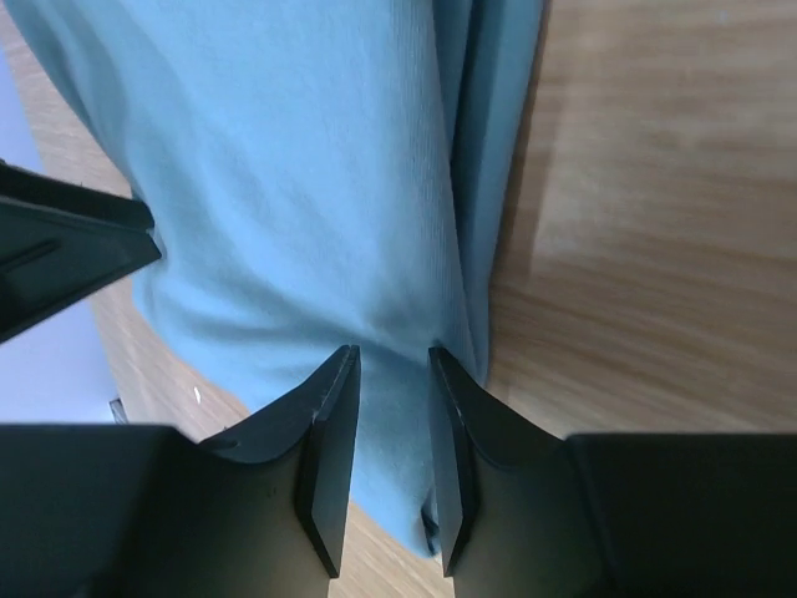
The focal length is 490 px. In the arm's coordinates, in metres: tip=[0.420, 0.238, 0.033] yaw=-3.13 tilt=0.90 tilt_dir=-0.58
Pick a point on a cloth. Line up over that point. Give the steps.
Cloth: pixel (314, 148)
Going straight down, the gripper lands at: (396, 354)
Error right in the picture ≈ -0.033 m
Error up in the picture ≈ 0.058 m
Picture right, in the arm's axes = (cos(yaw), sin(yaw)) = (cos(-3.13), sin(-3.13)) = (-1.000, -0.012)
Picture up, in the arm's axes = (-sin(yaw), cos(yaw)) = (0.012, -1.000)
Move = error right × picture right + error up × picture up = -0.033 × (-1.000, -0.012) + 0.058 × (0.012, -1.000) = (0.034, -0.058) m
Target = tip + move = (0.420, 0.238) + (0.034, -0.058) = (0.454, 0.180) m
Length of the move = √(0.034² + (-0.058)²) = 0.067 m
Lined up to begin with (within 0.02 m)? 0.067 ≥ 0.02, so no
